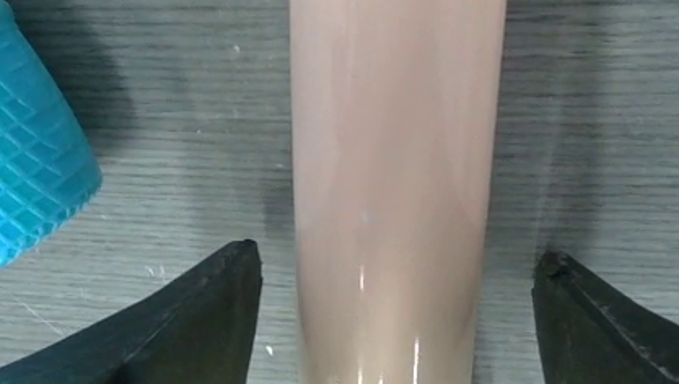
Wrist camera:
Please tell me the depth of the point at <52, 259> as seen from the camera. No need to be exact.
Its depth is about 0.18 metres.
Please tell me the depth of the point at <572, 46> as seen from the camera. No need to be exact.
Its depth is about 0.12 metres.
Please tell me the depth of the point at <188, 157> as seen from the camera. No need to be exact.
Its depth is about 0.15 metres.
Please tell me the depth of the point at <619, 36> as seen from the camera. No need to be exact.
Its depth is about 0.12 metres.
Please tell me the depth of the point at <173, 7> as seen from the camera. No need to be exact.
Its depth is about 0.14 metres.
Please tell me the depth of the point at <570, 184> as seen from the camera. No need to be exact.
Its depth is about 0.14 metres.
